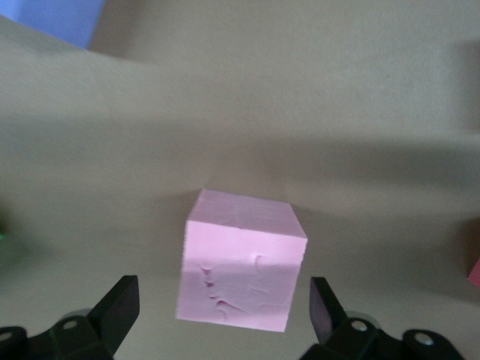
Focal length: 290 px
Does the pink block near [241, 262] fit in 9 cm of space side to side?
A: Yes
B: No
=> A
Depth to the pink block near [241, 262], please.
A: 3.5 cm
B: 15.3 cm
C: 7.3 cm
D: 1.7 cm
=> B
